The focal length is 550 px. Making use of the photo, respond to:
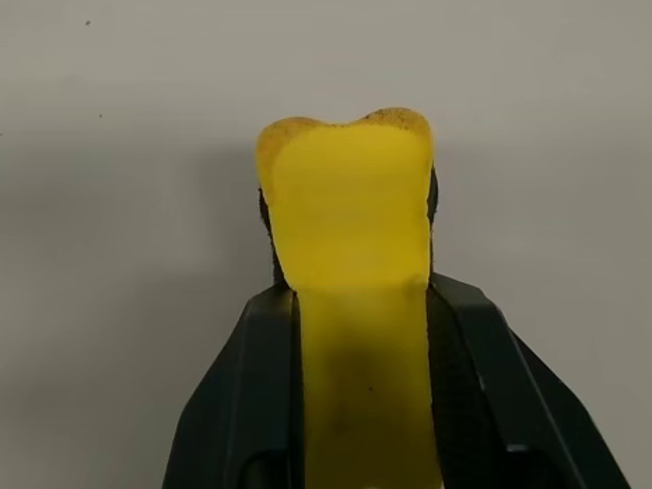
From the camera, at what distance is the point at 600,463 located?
6.2cm

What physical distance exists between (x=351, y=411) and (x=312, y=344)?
0.041 ft

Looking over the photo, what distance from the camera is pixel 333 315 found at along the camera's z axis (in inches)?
3.52

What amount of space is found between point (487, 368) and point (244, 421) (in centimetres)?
3.1

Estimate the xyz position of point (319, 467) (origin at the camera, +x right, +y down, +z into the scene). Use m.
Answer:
(-0.001, 0.035, 0.087)

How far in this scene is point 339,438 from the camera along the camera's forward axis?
0.088 m

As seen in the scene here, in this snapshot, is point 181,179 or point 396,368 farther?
point 181,179

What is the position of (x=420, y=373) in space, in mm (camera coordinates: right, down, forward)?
(15, 21, 89)

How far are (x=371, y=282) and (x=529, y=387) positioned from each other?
0.031 m

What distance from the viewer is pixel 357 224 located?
0.094m

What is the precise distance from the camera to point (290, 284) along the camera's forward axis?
0.091 m

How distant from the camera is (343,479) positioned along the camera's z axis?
87mm

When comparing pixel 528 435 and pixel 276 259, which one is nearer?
pixel 528 435

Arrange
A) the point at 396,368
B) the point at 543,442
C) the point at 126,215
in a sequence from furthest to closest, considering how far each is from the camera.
the point at 126,215, the point at 396,368, the point at 543,442

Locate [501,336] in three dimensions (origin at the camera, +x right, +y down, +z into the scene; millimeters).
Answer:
(23, 12, 74)

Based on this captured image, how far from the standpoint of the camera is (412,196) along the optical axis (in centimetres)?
9.6

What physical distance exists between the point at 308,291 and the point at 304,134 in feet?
0.091

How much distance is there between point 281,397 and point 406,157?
0.050 m

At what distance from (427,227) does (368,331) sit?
0.021 meters

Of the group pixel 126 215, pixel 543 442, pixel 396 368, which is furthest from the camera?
pixel 126 215

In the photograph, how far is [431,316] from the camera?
0.088 metres

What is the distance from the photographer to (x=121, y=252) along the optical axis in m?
0.130

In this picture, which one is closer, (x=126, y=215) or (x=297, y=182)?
(x=297, y=182)
